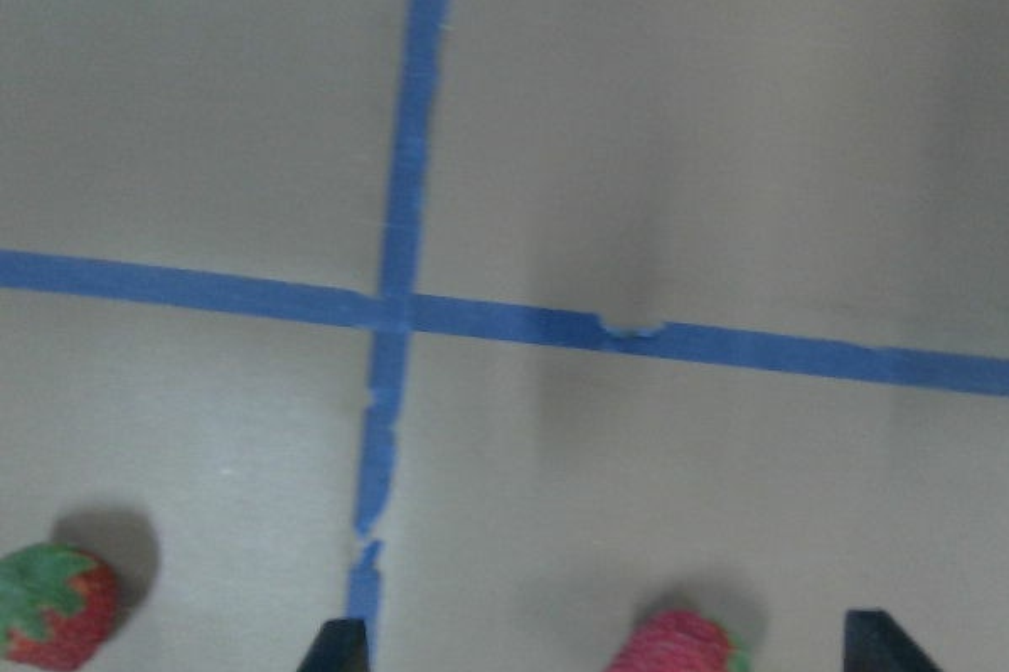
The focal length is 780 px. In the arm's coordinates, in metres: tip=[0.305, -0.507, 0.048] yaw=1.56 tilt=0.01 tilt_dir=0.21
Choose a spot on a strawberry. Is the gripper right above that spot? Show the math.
Strawberry: at (58, 588)
Spot straight below the gripper: (588, 542)
Error right in the image ≈ -0.132 m
Error up in the image ≈ -0.002 m
Image right, in the arm's axes = (cos(yaw), sin(yaw)) = (cos(1.56), sin(1.56)) = (0.011, 1.000)
Image up, in the arm's axes = (-sin(yaw), cos(yaw)) = (-1.000, 0.011)
Move = error right · image right + error up · image up = -0.132 · (0.011, 1.000) + (-0.002) · (-1.000, 0.011) = (0.001, -0.132) m
Goal = tip + move = (0.305, -0.507) + (0.001, -0.132) = (0.306, -0.639) m
Distance to move = √(0.001² + (-0.132)²) = 0.132 m
Lined up (within 0.02 m)? 0.132 ≥ 0.02, so no
